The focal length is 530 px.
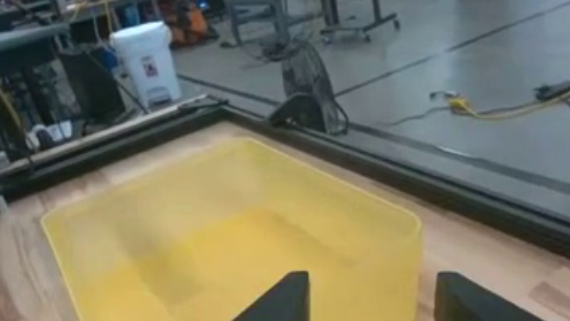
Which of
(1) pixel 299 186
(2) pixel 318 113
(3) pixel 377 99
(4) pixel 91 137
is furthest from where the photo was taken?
(3) pixel 377 99

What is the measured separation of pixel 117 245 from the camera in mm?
451

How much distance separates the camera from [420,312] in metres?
0.320

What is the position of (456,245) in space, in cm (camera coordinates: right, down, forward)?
(12.7, 6.3, 37.4)

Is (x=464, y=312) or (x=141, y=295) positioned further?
(x=141, y=295)

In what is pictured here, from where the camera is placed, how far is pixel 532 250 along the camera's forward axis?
0.349m

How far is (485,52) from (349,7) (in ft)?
3.873

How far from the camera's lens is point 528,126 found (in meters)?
2.484

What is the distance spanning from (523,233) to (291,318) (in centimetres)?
32.9

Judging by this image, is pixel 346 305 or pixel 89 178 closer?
pixel 346 305

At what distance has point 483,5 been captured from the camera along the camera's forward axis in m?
3.964

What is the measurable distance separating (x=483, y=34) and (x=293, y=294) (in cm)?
384.4

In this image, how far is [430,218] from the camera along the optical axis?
0.416m

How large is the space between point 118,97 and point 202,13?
4.634 ft

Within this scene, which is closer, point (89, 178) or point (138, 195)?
point (138, 195)

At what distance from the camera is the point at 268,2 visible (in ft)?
12.666

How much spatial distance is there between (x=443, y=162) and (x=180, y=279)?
6.941 ft

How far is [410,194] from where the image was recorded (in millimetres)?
459

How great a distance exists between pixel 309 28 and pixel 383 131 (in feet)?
4.830

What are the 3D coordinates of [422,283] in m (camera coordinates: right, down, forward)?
(0.094, 0.083, 0.344)

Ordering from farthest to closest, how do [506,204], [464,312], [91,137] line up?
[91,137]
[506,204]
[464,312]

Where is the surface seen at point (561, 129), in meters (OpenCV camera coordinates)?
(1.306, -0.146, 2.389)

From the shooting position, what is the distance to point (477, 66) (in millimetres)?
3192
